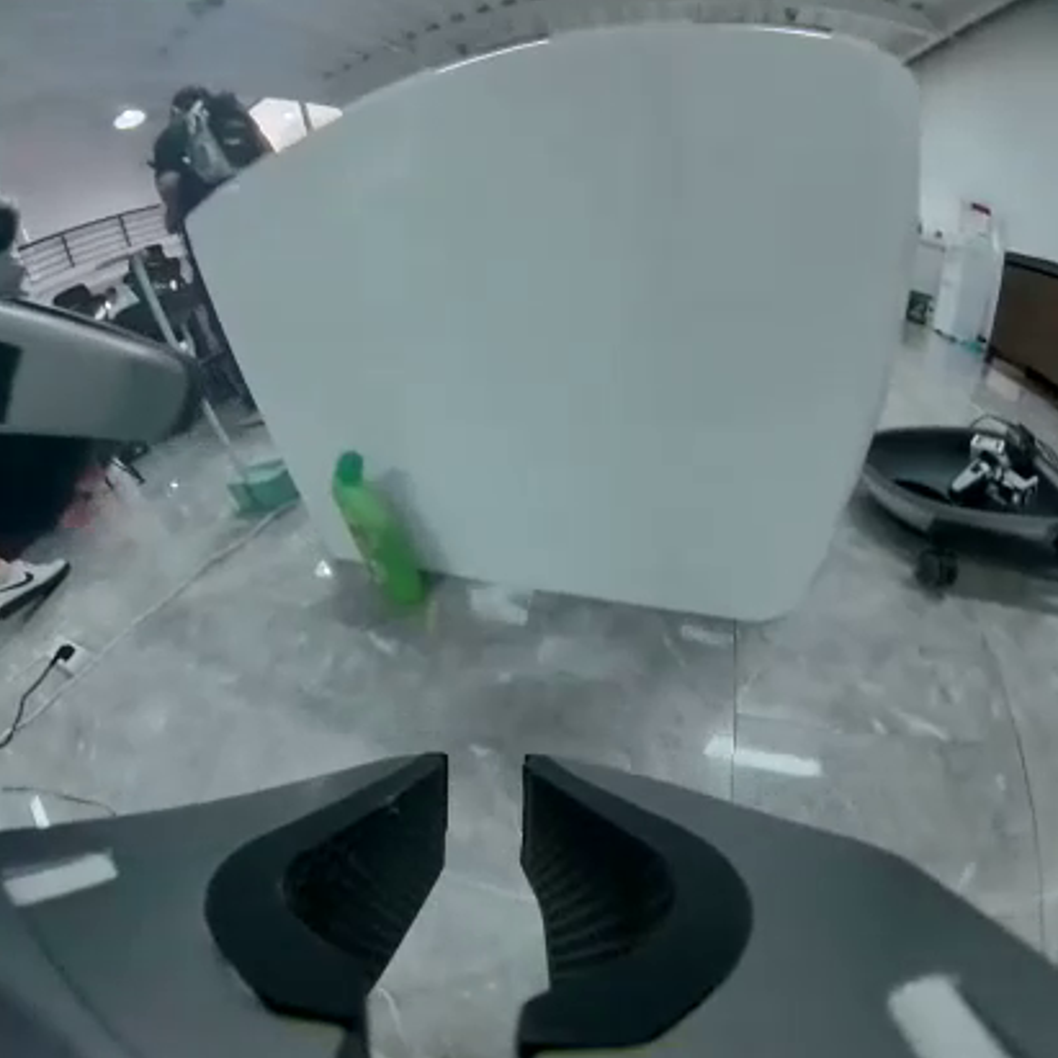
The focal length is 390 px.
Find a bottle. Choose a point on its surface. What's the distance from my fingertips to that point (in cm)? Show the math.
Where the fingertips would meet: pixel (461, 766), depth ~ 10.7 cm
Bottle: pixel (379, 526), depth ~ 47.2 cm
Ahead = object depth - fingertip depth = 47.2 - 10.7 = 36.5 cm
Right of the fingertips ~ -12.5 cm
Down from the fingertips ~ -12.5 cm
Total distance = sqrt(ahead**2 + right**2 + down**2) = sqrt(36.5**2 + (-12.5)**2 + (-12.5)**2) = 40.6 cm
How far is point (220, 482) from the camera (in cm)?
110.3
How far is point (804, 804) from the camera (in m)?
0.270
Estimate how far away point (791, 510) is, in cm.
32.8
